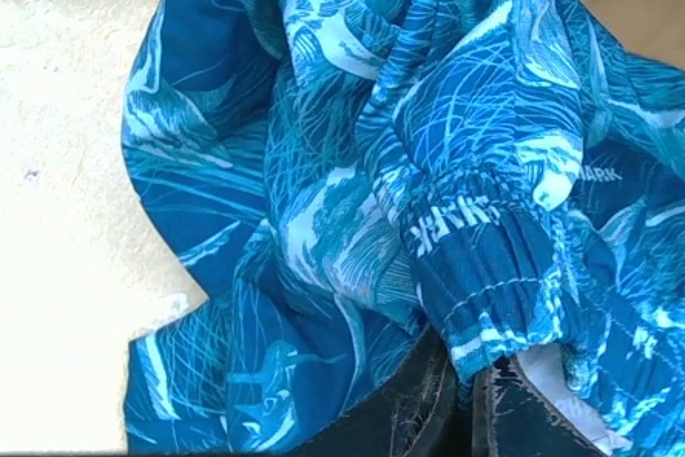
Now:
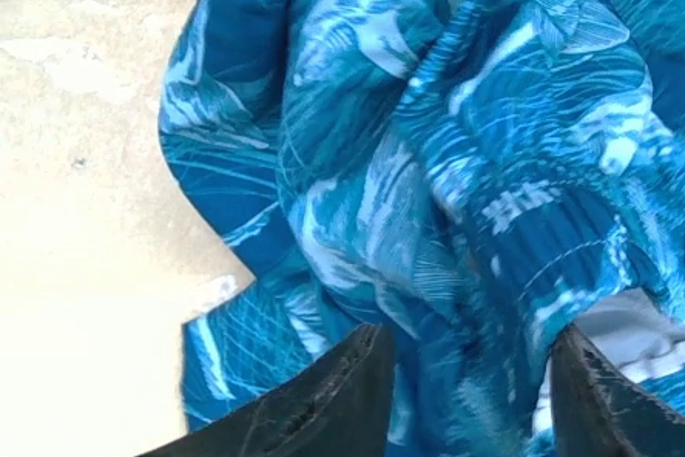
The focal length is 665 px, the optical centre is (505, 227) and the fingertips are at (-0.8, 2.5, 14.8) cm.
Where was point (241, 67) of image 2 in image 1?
[199, 74]
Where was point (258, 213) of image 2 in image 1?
[217, 232]
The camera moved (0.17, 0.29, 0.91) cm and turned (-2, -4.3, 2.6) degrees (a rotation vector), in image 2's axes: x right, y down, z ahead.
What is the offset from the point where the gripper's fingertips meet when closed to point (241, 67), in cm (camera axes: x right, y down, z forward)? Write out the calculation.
In image 1: (199, 74)
Lens distortion: small
Without the rotation = (199, 74) rotated by (2, 4.3, -2.6) degrees = (248, 67)
Parallax in x = 248 − 241 = 7 px, too small to triangulate
Estimated depth ≈ 17.9 cm
Right of the camera = (x − centre x) × depth / focal length = (241 − 505) × 17.9 / 665 = -7.1 cm
Down from the camera = (y − centre y) × depth / focal length = (67 − 227) × 17.9 / 665 = -4.3 cm
From the fingertips = (right, down, depth) − fingertips = (-7.1, -4.3, 17.9) − (-0.8, 2.5, 14.8) = (-6.3, -6.8, 3.1) cm
If I closed now, would that point be between the fingertips? no
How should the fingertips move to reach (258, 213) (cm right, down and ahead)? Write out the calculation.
In image 1: (217, 232)
Lens distortion: small
Without the rotation = (217, 232) rotated by (2, 4.3, -2.6) degrees = (274, 221)
Parallax in x = 274 − 258 = 16 px
Pixels from centre = 274 − 505 = -231 px
Depth = (focal length × move right − pixels from centre × move ahead) / parallax = (665 × 0.17 − (-231) × 0.91) / 16 = (113.05 − (-210.21)) / 16 = 323.26 / 16 = 20.2 cm
Right of the camera = (x − centre x) × depth / focal length = (258 − 505) × 20.2 / 665 = -7.5 cm
Down from the camera = (y − centre y) × depth / focal length = (213 − 227) × 20.2 / 665 = -0.4 cm
From the fingertips = (right, down, depth) − fingertips = (-7.5, -0.4, 20.2) − (-0.8, 2.5, 14.8) = (-6.7, -2.9, 5.4) cm
If I closed now, would that point be between the fingertips? no
